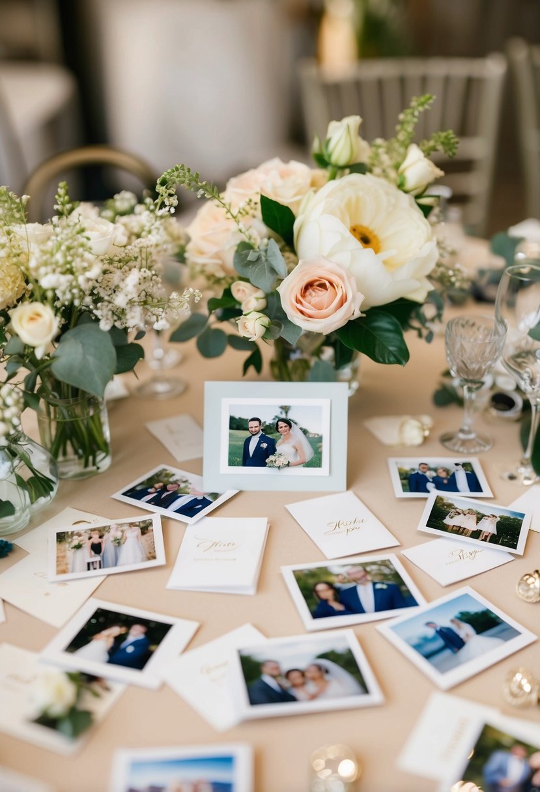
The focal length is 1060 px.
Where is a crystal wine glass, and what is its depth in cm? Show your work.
Location: (471, 370)
Endpoints: (465, 452), (476, 316)
Apparent span = sqrt((476 - 465)**2 + (452 - 316)**2) = 136 px
True span ~ 14.2 cm
Depth = focal length * true span / apparent span = 1060 * 14.2 / 136 = 110.7 cm
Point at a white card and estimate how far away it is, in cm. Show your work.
Location: (341, 525)
Endpoints: (286, 506), (398, 543)
Apparent span = sqrt((398 - 286)**2 + (543 - 506)**2) = 118 px
True span ~ 11.4 cm
Depth = focal length * true span / apparent span = 1060 * 11.4 / 118 = 102.4 cm
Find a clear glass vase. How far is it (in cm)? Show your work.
Location: (76, 433)
Endpoints: (62, 398), (92, 475)
Apparent span = sqrt((92 - 62)**2 + (475 - 398)**2) = 83 px
True span ~ 8.5 cm
Depth = focal length * true span / apparent span = 1060 * 8.5 / 83 = 108.6 cm
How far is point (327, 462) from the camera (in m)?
1.07
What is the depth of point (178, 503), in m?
1.05
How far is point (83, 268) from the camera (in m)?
0.97
